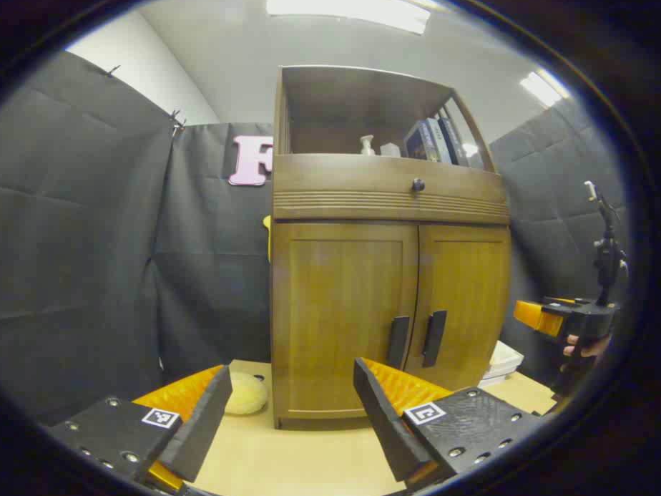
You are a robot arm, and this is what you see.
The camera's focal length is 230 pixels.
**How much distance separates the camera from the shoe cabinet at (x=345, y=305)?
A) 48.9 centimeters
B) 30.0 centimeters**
A

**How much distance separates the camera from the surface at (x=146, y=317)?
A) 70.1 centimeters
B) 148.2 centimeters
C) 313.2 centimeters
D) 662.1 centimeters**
A

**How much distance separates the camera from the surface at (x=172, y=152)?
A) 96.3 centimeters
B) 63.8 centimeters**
A

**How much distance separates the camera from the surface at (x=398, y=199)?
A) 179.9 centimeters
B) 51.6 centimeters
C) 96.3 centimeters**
B

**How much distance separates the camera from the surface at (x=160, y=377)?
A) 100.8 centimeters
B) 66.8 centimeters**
B

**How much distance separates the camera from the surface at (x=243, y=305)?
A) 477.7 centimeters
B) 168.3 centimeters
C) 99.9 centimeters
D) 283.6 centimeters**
C

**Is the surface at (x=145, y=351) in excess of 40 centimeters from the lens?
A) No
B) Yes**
B

